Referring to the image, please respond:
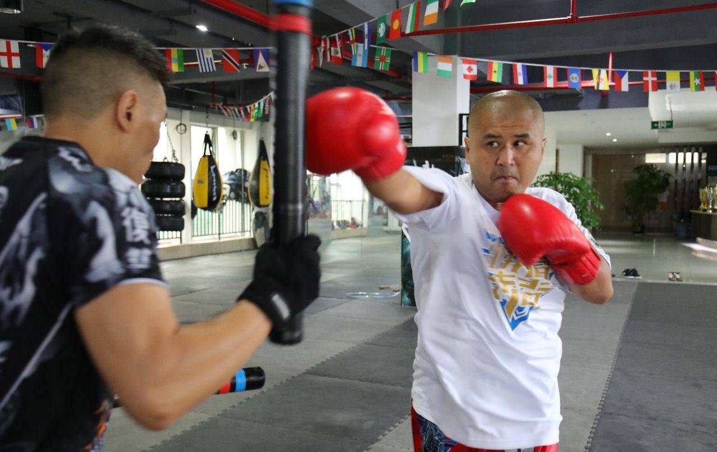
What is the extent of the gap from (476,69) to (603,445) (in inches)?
205

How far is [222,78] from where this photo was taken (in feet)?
27.7

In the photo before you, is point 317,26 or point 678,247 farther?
point 678,247

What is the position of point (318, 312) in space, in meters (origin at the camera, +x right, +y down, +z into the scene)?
(-0.43, 0.92, 6.31)

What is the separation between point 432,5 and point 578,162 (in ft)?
48.6

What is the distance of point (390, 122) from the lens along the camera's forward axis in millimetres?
1101

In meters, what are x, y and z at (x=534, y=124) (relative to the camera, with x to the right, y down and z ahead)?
(0.47, -0.27, 1.58)

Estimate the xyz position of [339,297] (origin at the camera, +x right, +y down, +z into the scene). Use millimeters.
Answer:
(-227, 868, 7199)

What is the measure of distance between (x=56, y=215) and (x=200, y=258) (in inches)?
428

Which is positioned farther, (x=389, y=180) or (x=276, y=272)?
(x=389, y=180)

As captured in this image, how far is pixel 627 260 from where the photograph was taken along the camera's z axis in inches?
430

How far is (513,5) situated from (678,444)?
485 centimetres

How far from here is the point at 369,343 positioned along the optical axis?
4.97m

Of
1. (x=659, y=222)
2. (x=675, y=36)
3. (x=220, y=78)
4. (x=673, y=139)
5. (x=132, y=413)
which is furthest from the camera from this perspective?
(x=659, y=222)

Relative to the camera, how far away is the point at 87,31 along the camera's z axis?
101 cm

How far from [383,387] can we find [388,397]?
170 millimetres

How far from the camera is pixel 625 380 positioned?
13.3 feet

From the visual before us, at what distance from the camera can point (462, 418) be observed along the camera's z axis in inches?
56.1

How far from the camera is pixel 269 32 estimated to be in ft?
20.6

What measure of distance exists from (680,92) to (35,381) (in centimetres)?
1095

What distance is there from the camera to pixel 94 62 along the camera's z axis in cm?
97

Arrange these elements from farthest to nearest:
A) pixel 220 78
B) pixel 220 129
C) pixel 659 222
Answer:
pixel 659 222, pixel 220 129, pixel 220 78
